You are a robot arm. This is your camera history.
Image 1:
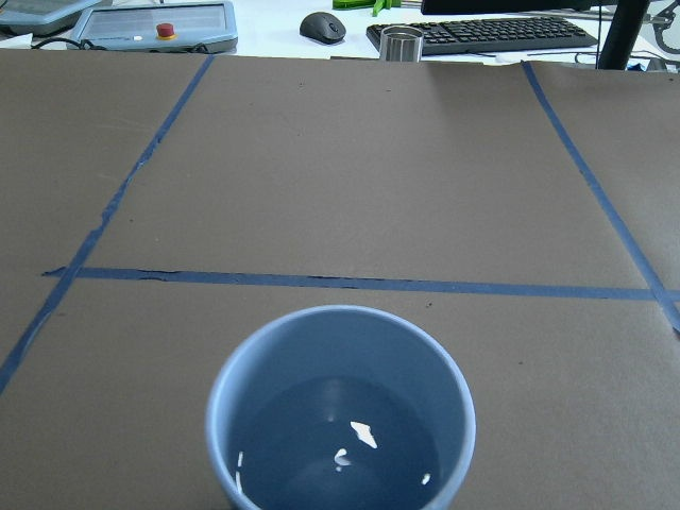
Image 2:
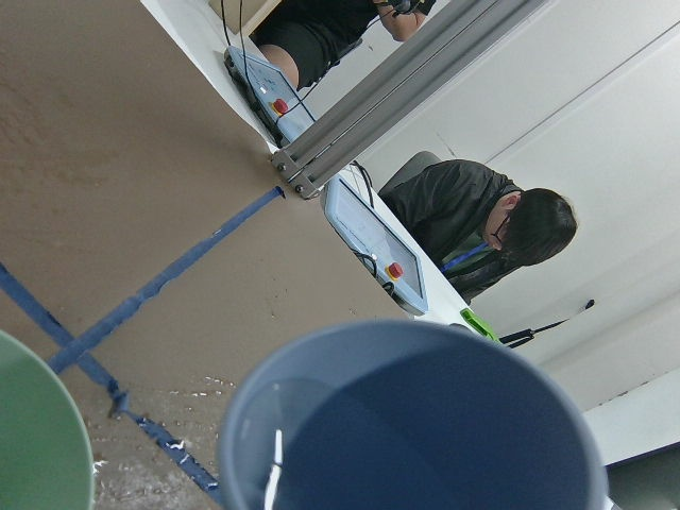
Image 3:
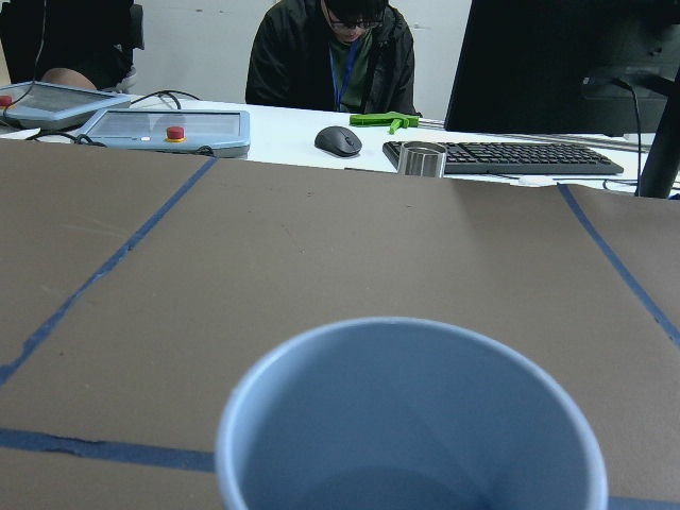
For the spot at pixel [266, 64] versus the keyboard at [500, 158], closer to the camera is the keyboard at [500, 158].
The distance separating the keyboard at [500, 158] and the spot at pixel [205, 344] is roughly 76.8 centimetres.
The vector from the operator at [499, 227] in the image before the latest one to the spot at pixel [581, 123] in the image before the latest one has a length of 118.1 centimetres.
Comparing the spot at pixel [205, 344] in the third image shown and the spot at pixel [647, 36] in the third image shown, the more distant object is the spot at pixel [647, 36] in the third image shown.
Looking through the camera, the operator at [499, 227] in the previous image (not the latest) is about 142.9 centimetres away.
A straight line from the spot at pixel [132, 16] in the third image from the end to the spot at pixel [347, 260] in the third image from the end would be 87.4 centimetres long.
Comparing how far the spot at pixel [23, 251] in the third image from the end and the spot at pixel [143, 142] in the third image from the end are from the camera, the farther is the spot at pixel [143, 142] in the third image from the end.
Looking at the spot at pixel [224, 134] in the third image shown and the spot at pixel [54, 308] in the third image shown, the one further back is the spot at pixel [224, 134] in the third image shown.
